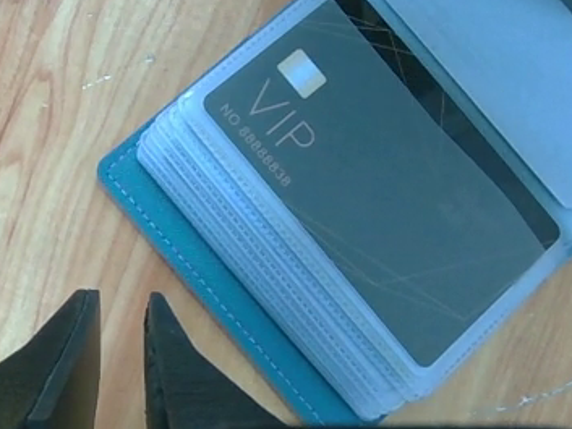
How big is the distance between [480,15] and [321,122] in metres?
0.06

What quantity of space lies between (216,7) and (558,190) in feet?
0.34

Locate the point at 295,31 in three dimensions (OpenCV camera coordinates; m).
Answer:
(0.002, -0.046, 0.181)

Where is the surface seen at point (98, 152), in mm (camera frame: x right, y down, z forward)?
(-53, -17, 190)

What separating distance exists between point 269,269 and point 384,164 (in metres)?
0.04

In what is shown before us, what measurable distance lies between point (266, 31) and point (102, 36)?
48 millimetres

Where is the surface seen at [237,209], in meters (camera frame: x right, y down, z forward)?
(-0.013, -0.001, 0.173)

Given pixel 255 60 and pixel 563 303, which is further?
pixel 563 303

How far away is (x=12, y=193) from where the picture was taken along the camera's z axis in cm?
18.6

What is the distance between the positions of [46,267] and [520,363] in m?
0.14

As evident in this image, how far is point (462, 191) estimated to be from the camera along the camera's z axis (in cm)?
18.6

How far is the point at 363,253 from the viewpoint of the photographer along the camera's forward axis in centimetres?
17.8

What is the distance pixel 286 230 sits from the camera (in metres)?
0.17

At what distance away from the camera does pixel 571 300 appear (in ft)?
0.70

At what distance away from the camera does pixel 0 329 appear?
0.18m

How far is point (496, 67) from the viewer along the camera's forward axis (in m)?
0.20

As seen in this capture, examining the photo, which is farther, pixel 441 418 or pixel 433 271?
pixel 441 418

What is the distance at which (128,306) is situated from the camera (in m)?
0.19

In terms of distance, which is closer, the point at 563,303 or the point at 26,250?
the point at 26,250

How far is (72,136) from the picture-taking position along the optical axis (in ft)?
0.62

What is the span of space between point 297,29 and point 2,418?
131mm
